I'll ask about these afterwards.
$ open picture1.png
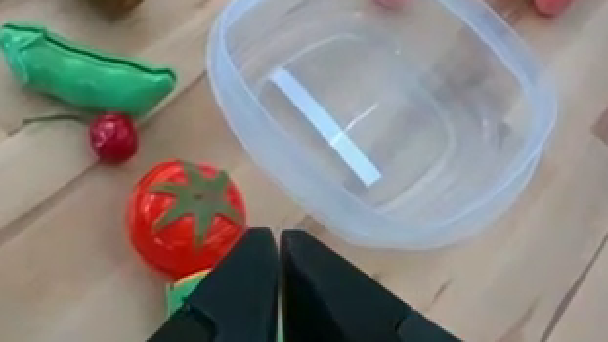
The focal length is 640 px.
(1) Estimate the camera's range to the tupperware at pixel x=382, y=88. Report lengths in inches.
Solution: 15.2 inches.
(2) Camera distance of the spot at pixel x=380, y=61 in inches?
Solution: 15.7 inches.
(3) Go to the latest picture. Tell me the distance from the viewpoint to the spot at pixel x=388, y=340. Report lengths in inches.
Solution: 2.7 inches.
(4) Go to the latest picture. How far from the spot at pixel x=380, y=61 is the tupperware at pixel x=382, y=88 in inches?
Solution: 0.9 inches.
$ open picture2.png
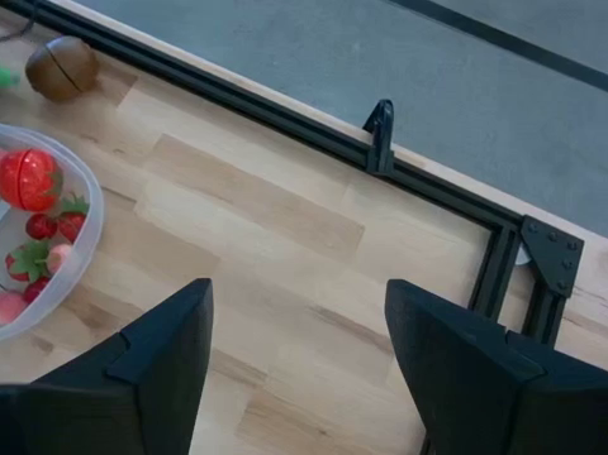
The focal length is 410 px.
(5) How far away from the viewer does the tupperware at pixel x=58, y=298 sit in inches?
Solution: 12.2 inches.
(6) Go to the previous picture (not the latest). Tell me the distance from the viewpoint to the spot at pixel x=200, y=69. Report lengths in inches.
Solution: 14.0 inches.
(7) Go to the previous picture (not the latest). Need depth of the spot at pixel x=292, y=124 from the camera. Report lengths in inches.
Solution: 13.9 inches.
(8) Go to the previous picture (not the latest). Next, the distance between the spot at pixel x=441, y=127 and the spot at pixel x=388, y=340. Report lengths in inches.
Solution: 13.0 inches.
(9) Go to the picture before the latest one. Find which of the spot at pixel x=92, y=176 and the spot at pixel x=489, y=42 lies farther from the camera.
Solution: The spot at pixel x=489, y=42.
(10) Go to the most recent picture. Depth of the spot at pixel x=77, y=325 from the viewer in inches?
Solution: 13.6 inches.
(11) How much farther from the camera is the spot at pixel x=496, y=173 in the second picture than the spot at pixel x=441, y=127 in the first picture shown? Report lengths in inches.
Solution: 38.6 inches.
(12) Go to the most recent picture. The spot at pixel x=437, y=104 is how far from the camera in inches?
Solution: 55.6 inches.
